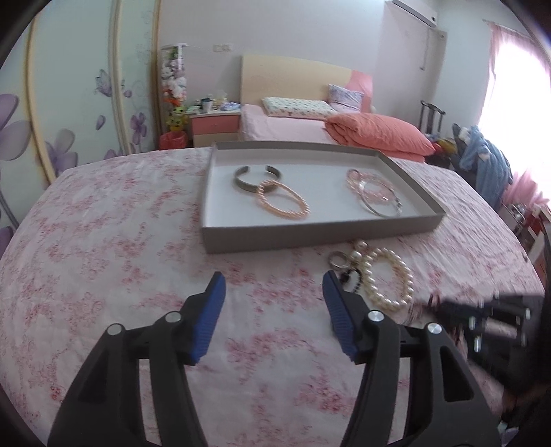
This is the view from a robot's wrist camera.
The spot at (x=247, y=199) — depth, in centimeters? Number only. 26.5
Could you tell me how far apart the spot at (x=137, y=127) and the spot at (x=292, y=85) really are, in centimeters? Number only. 153.8
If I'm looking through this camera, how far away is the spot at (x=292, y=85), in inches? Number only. 72.3
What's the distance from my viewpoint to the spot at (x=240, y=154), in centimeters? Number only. 33.6
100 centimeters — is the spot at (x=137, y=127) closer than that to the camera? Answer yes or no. no
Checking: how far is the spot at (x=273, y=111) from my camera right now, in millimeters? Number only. 1611
